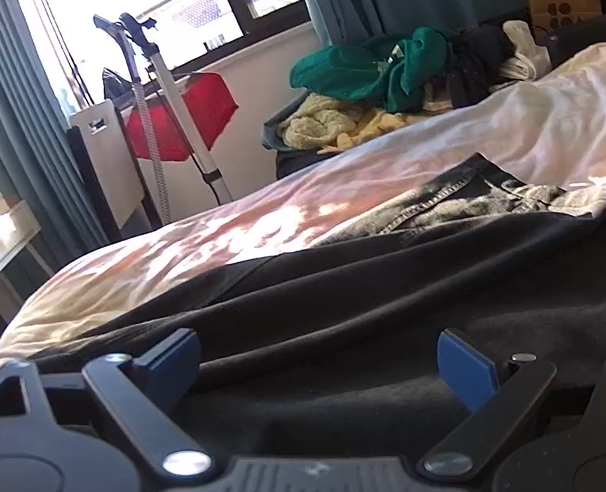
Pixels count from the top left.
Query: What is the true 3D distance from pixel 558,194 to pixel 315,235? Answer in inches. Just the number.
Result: 11.3
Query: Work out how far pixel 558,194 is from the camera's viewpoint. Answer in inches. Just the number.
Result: 15.2
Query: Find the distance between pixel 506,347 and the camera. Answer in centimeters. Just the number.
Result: 26.8
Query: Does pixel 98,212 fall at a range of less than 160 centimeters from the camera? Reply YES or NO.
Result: YES
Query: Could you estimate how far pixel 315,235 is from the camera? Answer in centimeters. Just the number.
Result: 54.4
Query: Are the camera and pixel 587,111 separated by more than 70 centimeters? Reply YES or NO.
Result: NO
